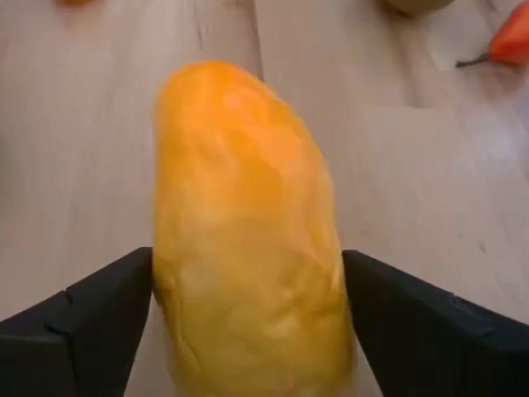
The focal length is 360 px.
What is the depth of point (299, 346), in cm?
8.5
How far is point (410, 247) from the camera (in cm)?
13.9
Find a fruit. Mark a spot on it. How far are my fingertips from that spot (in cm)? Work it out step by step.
Where the fingertips would meet: pixel (255, 262), depth ~ 10.9 cm
Fruit: pixel (245, 221), depth ~ 9.0 cm
Forward = object depth - fingertip depth = 9.0 - 10.9 = -1.9 cm
Right of the fingertips ~ -0.4 cm
Down from the fingertips ~ -1.3 cm
Total distance = sqrt(forward**2 + right**2 + down**2) = sqrt((-1.9)**2 + (-0.4)**2 + (-1.3)**2) = 2.3 cm
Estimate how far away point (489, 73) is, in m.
0.186
